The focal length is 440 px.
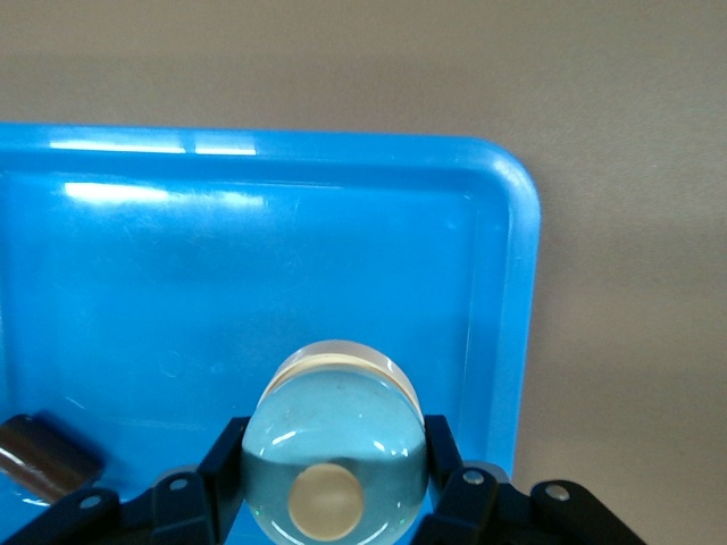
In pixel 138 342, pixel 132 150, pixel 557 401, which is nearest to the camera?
pixel 132 150

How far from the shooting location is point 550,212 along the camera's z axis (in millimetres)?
223

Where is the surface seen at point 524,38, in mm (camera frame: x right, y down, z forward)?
(77, -116, 213)

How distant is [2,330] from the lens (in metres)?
0.265

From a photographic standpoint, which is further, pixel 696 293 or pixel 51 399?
pixel 51 399

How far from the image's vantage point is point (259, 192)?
0.780ft

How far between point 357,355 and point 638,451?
0.191 metres

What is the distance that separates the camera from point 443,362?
0.237 metres

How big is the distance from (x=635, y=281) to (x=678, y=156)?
6.4 centimetres

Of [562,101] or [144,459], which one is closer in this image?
[562,101]

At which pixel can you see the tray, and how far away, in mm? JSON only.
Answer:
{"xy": [518, 285], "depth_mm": 200}

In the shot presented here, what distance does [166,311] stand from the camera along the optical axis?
25.6cm

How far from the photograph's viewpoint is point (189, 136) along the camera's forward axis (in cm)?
20.6

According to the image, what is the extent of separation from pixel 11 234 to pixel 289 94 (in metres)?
0.184

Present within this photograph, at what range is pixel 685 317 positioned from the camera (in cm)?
22.3

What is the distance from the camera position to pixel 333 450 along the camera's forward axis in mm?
114

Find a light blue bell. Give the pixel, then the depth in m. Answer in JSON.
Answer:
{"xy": [336, 455], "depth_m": 0.114}

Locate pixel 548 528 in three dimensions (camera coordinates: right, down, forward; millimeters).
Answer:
(41, 57, 97)

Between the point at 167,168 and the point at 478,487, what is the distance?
0.211m
